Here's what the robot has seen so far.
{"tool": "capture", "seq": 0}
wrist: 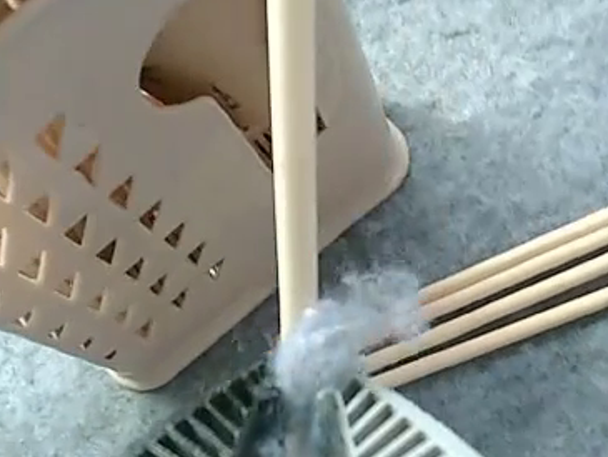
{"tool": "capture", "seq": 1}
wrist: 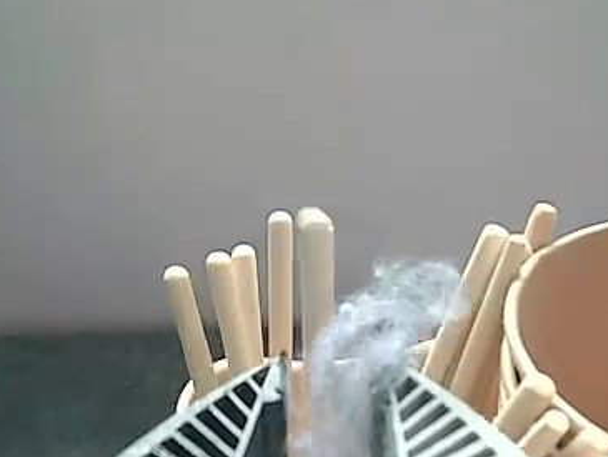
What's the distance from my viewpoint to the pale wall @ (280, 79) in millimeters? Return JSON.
{"result_mm": 363}
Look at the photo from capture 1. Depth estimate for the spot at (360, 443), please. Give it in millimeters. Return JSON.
{"result_mm": 116}
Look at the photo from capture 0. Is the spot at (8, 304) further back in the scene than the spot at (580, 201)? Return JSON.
{"result": false}
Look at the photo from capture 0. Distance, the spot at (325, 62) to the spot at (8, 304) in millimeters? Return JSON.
{"result_mm": 112}
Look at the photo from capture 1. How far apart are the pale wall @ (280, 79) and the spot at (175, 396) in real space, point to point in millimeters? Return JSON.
{"result_mm": 181}
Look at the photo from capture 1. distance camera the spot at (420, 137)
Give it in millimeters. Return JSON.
{"result_mm": 379}
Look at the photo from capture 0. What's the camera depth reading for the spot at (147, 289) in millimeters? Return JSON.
{"result_mm": 241}
